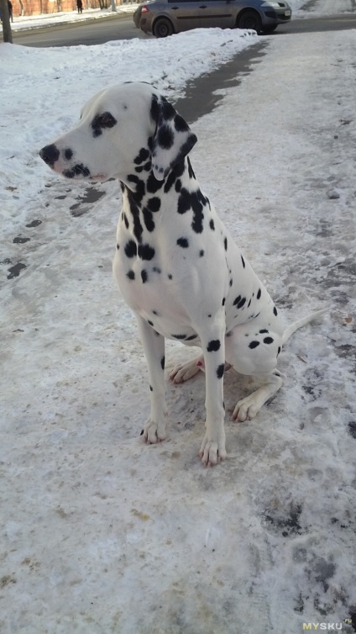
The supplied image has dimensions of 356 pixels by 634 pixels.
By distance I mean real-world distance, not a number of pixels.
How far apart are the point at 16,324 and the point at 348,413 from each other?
95.5 inches

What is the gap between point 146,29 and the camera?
18.8 metres

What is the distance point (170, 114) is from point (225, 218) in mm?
3230

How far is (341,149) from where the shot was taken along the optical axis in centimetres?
695

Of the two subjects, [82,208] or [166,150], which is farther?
[82,208]

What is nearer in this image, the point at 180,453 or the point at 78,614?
the point at 78,614

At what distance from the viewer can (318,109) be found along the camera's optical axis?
8.65 metres

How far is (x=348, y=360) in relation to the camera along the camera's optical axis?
11.2ft

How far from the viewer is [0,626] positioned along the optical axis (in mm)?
2053

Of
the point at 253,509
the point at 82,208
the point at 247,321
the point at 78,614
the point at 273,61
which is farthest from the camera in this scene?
the point at 273,61

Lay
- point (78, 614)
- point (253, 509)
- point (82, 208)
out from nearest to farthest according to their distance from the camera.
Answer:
point (78, 614) → point (253, 509) → point (82, 208)

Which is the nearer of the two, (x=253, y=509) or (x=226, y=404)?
(x=253, y=509)

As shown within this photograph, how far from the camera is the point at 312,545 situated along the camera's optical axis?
2281 millimetres

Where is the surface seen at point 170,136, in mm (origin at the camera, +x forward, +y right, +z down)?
(2273, -30, -759)

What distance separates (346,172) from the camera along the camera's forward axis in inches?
245

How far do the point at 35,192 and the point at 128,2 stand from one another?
62.1 metres

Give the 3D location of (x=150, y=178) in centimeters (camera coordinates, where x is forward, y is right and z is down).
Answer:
(237, -12, -61)

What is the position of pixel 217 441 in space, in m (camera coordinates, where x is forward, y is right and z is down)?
(2.77, 0.20, 0.64)

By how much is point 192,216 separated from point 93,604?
1671 millimetres

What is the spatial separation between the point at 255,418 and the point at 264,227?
264 cm

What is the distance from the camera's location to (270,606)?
2.07 meters

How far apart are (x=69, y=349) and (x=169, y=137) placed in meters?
1.88

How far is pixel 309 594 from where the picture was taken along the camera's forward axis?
82.7 inches
